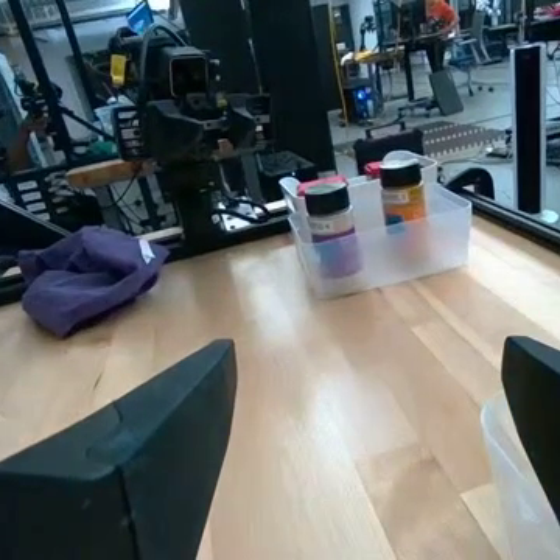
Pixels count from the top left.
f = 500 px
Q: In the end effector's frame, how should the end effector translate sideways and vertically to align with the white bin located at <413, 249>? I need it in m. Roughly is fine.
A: The alignment correction needed for the white bin located at <413, 249> in the gripper's frame is 0.09 m to the right and 0.11 m down.
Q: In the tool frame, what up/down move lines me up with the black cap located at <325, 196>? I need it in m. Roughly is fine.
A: For the arm to point straight at the black cap located at <325, 196>, its up/down shift in the gripper's frame is 0.05 m down.
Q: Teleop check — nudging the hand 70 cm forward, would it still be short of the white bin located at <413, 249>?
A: no
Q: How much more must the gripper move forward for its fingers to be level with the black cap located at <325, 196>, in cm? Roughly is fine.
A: Close to 40 cm.
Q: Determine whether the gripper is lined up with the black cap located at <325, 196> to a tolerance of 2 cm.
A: no
